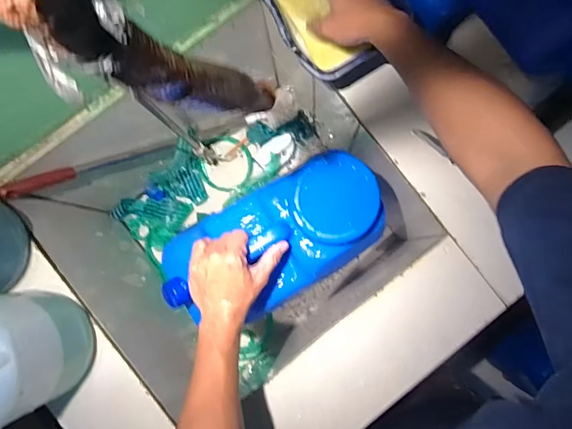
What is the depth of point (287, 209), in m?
0.54
